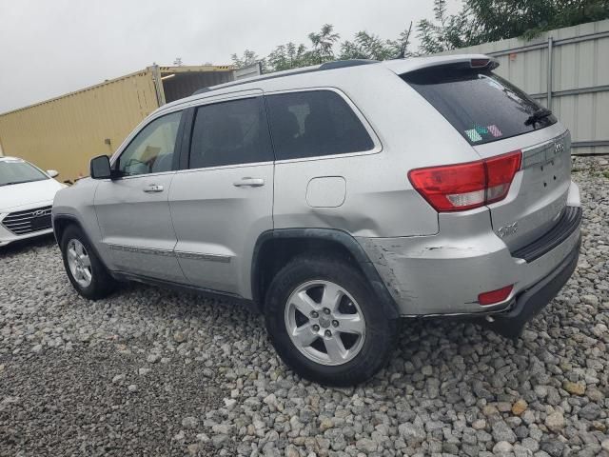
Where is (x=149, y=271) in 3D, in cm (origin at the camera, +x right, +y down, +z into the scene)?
(-123, 34, 395)

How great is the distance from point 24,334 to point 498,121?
4.10 metres

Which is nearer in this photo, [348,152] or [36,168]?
[348,152]

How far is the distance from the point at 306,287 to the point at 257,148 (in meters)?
0.91

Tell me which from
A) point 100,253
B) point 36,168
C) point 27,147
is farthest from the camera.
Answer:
point 27,147

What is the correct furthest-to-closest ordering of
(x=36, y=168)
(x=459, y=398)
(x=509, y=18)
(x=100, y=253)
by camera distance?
(x=509, y=18)
(x=36, y=168)
(x=100, y=253)
(x=459, y=398)

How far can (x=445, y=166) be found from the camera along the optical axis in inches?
89.8

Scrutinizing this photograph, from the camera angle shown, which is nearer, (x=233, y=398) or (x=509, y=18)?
(x=233, y=398)

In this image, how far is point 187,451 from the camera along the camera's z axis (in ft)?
8.39

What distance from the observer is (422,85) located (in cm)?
259

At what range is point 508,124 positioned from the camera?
2.62m

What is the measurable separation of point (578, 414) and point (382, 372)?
3.44 feet

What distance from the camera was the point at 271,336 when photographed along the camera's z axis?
3.05m

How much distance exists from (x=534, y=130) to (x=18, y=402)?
3.51m

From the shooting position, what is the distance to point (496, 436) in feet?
7.98

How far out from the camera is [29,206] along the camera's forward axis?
761cm

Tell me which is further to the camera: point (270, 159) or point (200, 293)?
point (200, 293)

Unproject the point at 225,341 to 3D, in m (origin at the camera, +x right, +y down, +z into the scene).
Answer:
(-0.60, 0.84, 3.72)

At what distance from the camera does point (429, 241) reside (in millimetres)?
2324

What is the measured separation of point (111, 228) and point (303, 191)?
7.23 feet

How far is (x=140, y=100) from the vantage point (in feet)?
32.6

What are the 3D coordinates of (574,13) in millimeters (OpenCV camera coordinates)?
(4968, -3952, 9156)

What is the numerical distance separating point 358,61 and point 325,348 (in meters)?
1.67
